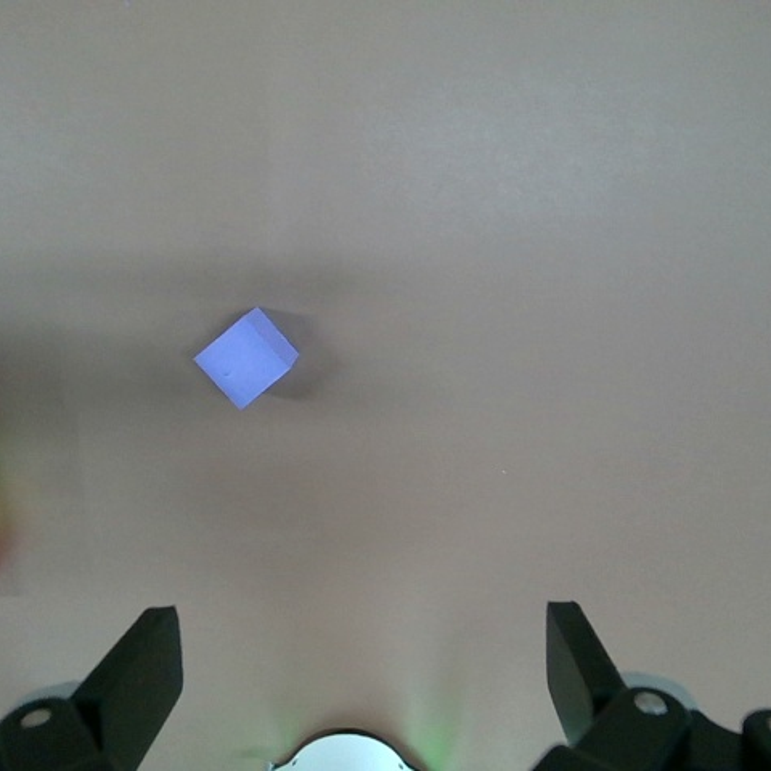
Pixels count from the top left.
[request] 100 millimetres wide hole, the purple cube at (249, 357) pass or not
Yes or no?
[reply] yes
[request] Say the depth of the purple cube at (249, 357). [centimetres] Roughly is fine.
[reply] 54 centimetres
